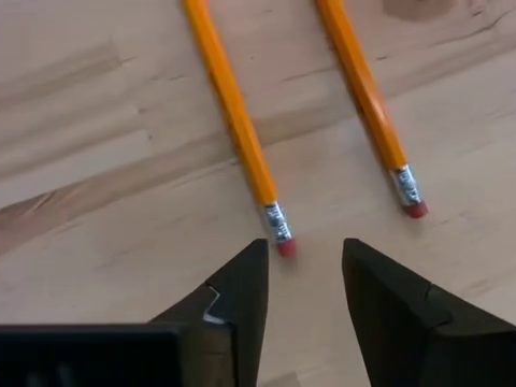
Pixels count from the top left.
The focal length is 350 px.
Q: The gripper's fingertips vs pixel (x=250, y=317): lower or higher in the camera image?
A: Higher.
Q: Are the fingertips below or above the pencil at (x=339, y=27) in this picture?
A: Below.
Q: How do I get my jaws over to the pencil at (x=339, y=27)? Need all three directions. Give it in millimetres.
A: Right: 10 millimeters; up: 69 millimeters; forward: 34 millimeters.
